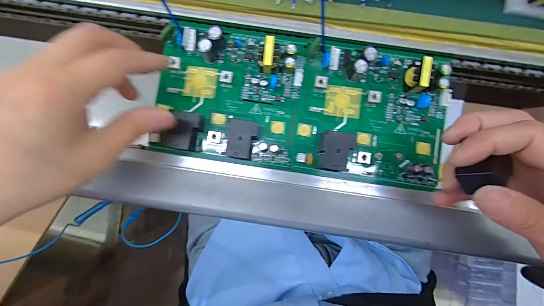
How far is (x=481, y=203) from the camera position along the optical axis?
0.146 metres

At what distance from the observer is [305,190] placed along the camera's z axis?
0.715ft

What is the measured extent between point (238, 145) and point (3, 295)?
28.1 centimetres

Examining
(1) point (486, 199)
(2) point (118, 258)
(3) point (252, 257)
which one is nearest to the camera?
(1) point (486, 199)

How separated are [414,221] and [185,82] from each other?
0.769ft

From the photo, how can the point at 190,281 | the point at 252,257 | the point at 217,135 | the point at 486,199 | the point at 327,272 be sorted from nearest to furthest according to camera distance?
the point at 486,199 → the point at 217,135 → the point at 327,272 → the point at 252,257 → the point at 190,281

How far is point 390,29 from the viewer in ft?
0.733

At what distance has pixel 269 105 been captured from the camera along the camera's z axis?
0.232 meters

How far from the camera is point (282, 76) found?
0.763ft

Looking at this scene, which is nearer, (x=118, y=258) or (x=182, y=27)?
(x=182, y=27)

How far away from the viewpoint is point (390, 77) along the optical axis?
0.232 m

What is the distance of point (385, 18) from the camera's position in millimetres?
224

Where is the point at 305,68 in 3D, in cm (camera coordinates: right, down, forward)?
(3.0, -7.6, 23.3)

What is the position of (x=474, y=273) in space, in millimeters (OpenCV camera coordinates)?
(426, 253, 539)

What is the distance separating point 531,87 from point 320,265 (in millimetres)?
288

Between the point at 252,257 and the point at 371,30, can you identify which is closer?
the point at 371,30

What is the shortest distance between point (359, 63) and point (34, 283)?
40.6 centimetres

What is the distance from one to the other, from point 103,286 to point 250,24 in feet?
1.539

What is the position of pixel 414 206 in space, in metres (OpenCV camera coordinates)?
(0.121, 0.045, 0.216)

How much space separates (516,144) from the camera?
136mm

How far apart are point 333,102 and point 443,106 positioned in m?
0.097

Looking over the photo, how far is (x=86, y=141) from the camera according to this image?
0.148 m
